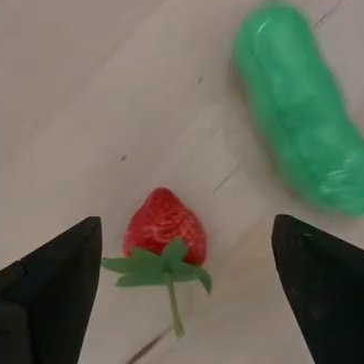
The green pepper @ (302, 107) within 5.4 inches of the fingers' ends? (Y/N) Y
